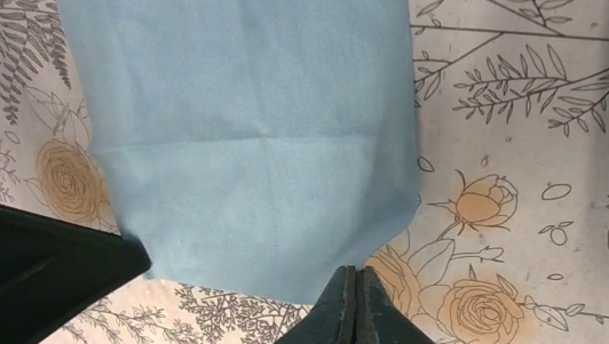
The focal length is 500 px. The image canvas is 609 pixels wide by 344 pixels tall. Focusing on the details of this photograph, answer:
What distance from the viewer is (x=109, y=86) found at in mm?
209

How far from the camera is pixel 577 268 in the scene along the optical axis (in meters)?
0.139

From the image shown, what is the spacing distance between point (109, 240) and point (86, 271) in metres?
0.015

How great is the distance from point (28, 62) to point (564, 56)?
0.211 metres

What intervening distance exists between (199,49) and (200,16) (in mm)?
11

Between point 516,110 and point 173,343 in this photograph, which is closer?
point 516,110

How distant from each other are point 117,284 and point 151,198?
0.124 feet

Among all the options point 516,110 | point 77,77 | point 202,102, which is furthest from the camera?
point 77,77

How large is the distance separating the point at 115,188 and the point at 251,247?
70mm

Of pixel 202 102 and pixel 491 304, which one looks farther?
pixel 202 102

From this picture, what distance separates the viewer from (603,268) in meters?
0.135

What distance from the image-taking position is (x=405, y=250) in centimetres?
16.5

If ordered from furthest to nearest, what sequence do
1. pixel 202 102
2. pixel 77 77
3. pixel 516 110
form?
pixel 77 77
pixel 202 102
pixel 516 110

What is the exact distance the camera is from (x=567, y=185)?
136 millimetres

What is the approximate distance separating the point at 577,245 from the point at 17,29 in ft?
0.758

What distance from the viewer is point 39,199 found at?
9.84 inches

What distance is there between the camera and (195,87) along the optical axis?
18.9cm

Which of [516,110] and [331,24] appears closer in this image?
[516,110]

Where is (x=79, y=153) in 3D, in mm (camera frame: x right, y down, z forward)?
(-97, -7, 228)

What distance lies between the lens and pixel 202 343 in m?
0.225

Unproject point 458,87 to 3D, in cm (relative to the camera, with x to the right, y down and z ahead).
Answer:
(4.5, -2.5, 14.4)

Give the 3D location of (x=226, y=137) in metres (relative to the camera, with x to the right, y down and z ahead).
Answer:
(-0.028, -0.012, 0.188)

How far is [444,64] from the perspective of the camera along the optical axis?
0.144 metres
